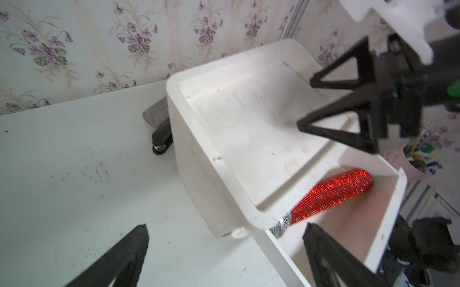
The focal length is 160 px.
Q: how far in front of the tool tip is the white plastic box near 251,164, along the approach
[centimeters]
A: About 10.4 cm.
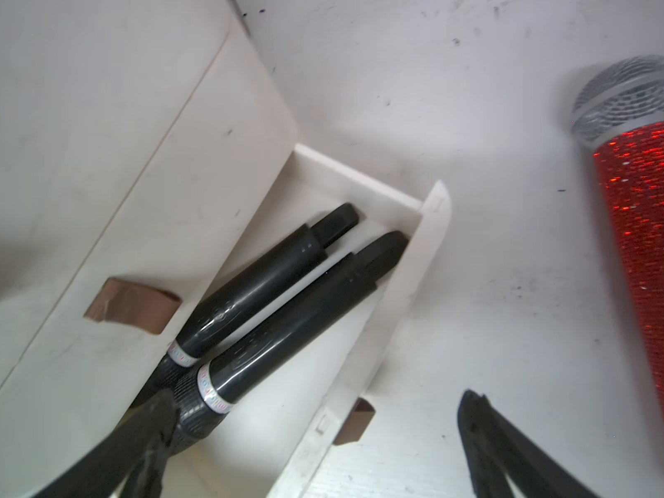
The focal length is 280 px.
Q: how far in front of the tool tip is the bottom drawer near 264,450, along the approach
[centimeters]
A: About 6.8 cm.
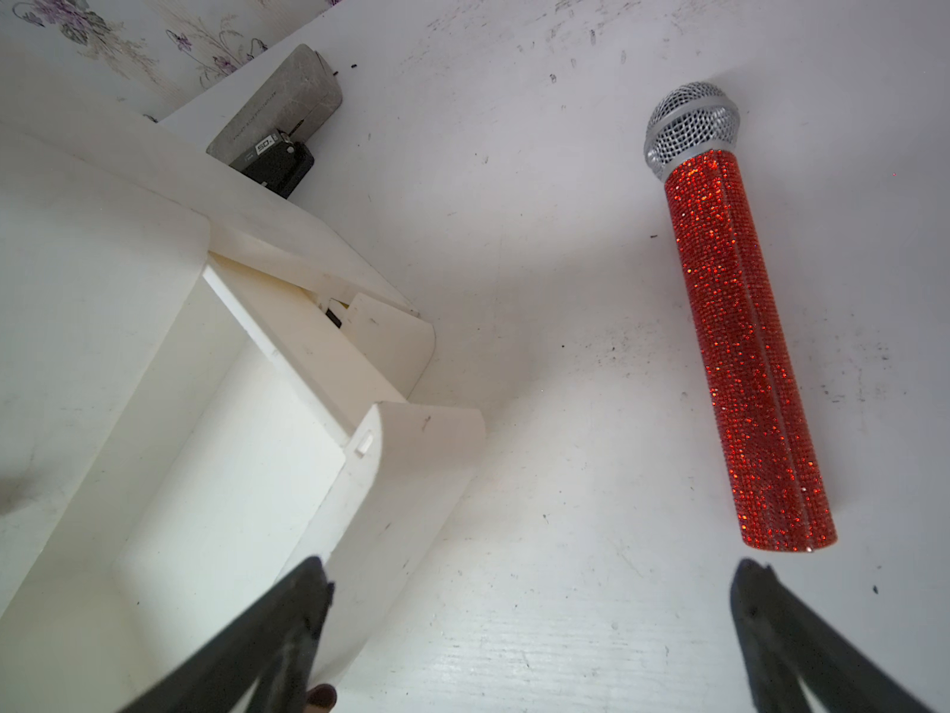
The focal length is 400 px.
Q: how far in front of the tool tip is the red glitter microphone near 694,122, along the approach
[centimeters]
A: About 18.1 cm.
